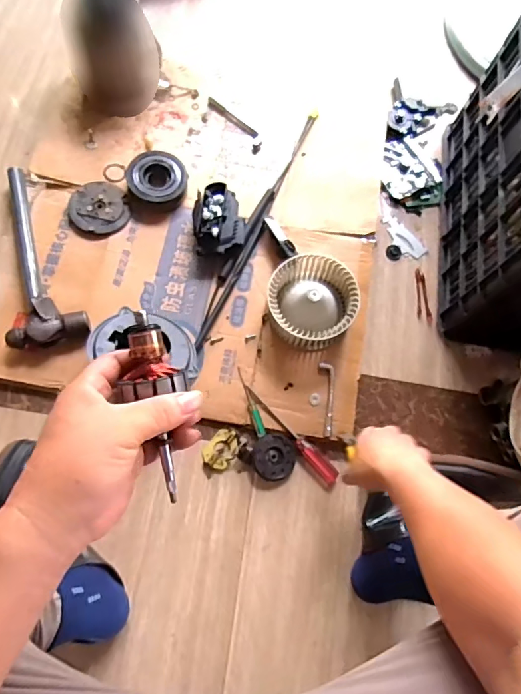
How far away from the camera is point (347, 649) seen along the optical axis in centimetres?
68.0

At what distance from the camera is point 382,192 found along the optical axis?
923mm

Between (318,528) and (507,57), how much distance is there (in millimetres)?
822

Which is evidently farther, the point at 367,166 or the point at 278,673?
the point at 367,166

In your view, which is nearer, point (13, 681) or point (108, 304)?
point (13, 681)

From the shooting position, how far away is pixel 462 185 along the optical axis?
0.869 metres

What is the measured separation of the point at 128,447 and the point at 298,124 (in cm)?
84.3

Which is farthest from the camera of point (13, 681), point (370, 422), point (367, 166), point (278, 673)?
point (367, 166)

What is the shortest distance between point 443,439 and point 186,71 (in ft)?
2.833

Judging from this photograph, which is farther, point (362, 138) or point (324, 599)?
point (362, 138)

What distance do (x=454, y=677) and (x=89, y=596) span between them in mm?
426

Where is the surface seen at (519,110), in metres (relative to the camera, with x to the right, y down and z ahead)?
(0.382, -0.350, 0.704)

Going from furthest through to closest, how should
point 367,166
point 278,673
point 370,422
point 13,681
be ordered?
point 367,166 > point 370,422 > point 278,673 > point 13,681

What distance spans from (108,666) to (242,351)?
0.481 meters

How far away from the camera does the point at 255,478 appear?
0.741 meters

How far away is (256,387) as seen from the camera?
0.772 m

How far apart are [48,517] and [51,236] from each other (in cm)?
67.9

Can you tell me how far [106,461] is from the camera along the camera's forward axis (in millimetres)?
268

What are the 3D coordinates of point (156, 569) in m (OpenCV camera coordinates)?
(-0.151, 0.323, 0.691)

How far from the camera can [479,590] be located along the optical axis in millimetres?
318

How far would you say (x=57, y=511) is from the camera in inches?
10.17

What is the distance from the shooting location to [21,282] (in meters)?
0.796

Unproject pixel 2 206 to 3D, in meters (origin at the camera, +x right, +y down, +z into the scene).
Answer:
(-0.465, -0.253, 0.860)
